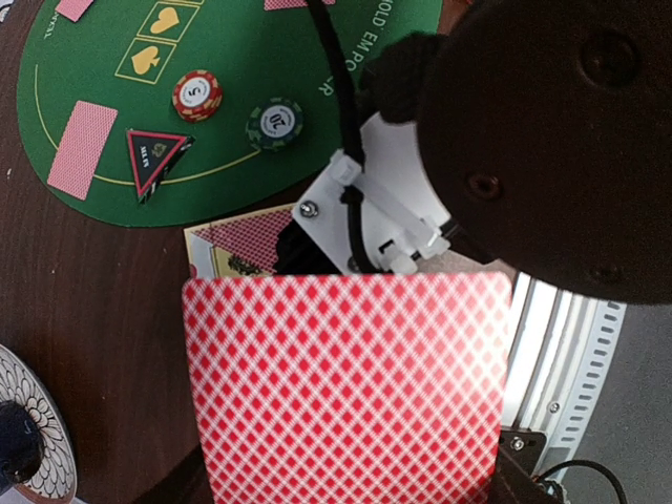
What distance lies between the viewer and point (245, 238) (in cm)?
24.2

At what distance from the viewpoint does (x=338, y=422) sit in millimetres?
65

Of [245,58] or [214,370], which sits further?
[245,58]

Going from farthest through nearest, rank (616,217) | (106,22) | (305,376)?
(106,22), (305,376), (616,217)

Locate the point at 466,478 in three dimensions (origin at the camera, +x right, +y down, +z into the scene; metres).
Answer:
(0.027, 0.047, 0.064)

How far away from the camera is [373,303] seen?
0.063m

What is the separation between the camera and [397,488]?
2.53 inches

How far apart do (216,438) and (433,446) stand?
0.149 ft

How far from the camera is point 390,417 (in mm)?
65

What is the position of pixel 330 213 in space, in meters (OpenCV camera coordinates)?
(-0.005, -0.017, 0.123)

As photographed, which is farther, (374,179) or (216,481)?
(374,179)

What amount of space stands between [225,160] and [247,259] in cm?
8.3

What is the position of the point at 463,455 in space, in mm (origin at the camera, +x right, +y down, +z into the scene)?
(25, 41, 65)

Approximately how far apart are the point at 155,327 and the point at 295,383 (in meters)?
0.253

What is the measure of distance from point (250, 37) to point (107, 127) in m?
0.153

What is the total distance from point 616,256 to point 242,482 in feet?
0.281

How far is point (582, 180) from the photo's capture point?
0.129 ft

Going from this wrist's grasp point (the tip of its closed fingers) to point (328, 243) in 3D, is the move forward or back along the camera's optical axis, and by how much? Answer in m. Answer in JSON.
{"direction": "forward", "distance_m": 0.030}

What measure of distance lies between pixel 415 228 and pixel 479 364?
6.4 cm

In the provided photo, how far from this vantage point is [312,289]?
0.208ft

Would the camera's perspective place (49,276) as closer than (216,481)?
No

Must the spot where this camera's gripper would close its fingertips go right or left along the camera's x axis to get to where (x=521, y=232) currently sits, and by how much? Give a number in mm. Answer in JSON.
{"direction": "right", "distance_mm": 30}

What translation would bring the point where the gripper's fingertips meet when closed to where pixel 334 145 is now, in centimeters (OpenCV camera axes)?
(-0.9, -14.1, 16.3)

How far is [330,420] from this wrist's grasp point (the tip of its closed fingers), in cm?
3.6

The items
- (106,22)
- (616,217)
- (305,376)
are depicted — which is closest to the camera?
(616,217)

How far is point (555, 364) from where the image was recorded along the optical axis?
259 millimetres

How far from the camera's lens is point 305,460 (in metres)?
0.065
